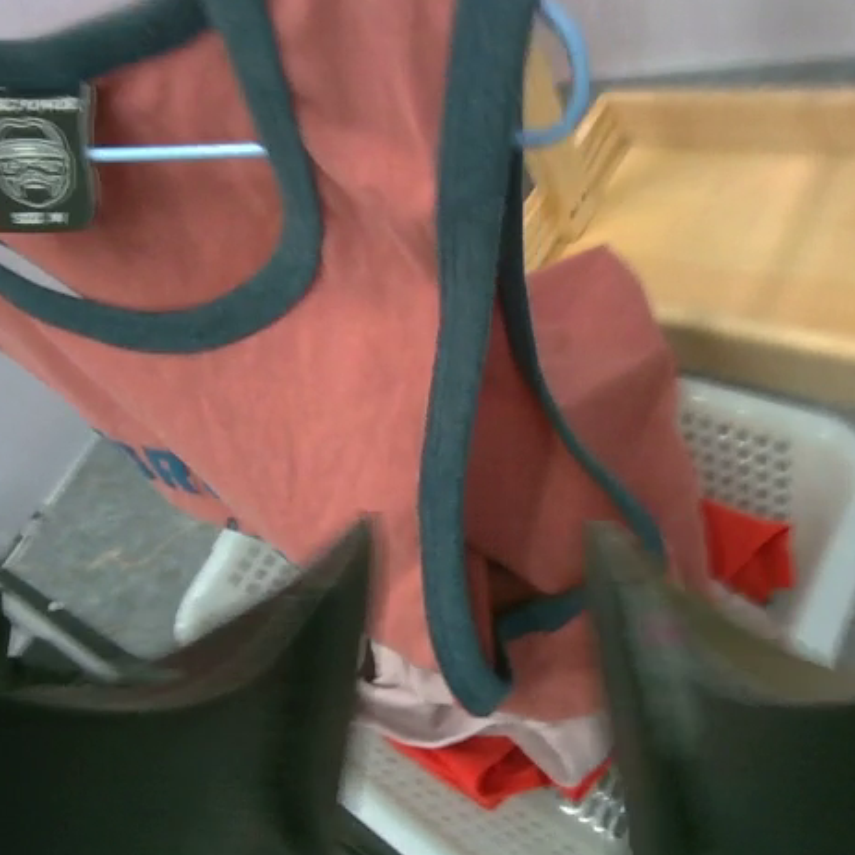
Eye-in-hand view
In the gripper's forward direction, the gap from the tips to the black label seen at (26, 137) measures 12.0 centimeters.
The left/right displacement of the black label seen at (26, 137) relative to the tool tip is 13.2 centimeters left.
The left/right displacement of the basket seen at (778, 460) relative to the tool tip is 15.2 centimeters right.
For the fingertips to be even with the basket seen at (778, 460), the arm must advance 14.8 centimeters.
